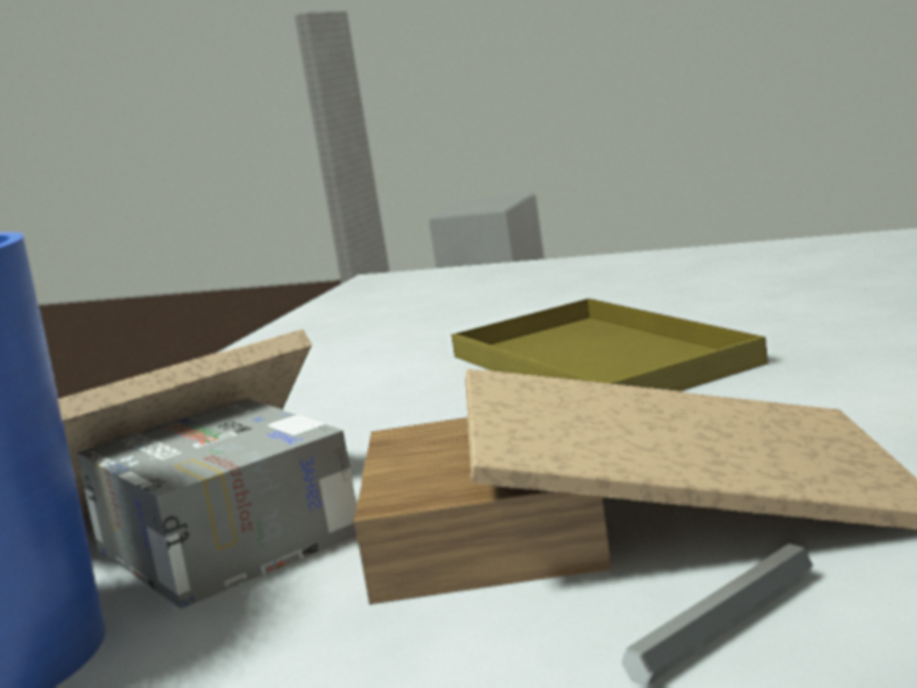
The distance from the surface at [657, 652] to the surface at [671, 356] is 24.9 cm.
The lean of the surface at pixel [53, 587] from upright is 1°.
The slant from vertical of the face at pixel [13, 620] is 1°.
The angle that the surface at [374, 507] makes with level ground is 0°.
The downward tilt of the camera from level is 14°.
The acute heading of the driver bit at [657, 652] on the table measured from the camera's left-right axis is 40°.
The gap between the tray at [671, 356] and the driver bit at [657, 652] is 14.5 cm.
